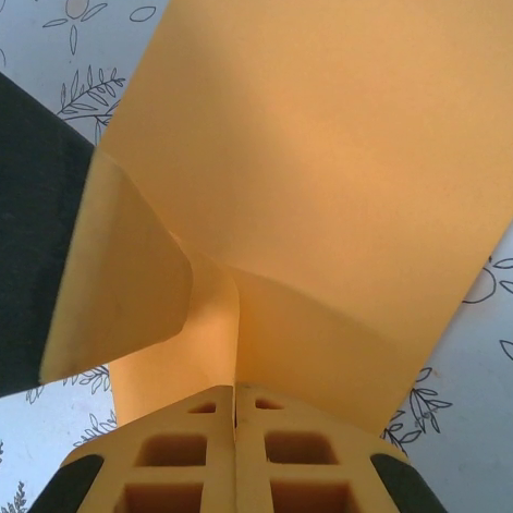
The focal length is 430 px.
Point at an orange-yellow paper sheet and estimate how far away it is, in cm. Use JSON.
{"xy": [346, 145], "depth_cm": 9.4}
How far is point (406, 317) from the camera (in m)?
0.086
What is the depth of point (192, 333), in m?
0.102
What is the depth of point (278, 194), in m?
0.099
